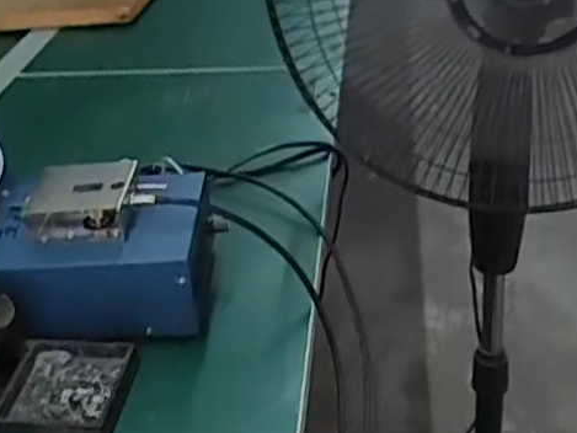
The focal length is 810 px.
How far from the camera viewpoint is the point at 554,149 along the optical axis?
70.7cm

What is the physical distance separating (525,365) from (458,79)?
1065mm

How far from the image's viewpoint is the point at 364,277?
1.764 metres

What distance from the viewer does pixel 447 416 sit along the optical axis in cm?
154.2

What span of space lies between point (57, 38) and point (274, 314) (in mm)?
674

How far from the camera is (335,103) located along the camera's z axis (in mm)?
714

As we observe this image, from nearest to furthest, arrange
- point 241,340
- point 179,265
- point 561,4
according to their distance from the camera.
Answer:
point 179,265 → point 241,340 → point 561,4

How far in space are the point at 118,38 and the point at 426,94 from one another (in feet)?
1.805

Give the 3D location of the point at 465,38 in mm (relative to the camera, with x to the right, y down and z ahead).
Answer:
(139, -139, 635)

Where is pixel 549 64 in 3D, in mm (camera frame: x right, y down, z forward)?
(201, -117, 624)

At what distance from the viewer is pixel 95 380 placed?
0.521 meters

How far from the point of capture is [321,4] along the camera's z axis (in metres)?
0.668

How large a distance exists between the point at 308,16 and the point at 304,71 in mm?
53

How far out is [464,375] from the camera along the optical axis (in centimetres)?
163.2

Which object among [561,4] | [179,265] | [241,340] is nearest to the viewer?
[179,265]

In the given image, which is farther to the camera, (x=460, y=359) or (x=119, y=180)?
(x=460, y=359)

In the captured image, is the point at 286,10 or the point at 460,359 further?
the point at 460,359

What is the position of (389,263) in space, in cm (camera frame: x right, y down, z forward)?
(22.0, 10.3, 176.1)

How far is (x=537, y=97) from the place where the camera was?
0.654m

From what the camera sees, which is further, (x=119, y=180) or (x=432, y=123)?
(x=432, y=123)

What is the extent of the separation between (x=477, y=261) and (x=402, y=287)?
3.023 feet

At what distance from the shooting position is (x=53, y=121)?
1039 millimetres

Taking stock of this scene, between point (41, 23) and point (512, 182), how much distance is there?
74.6 centimetres
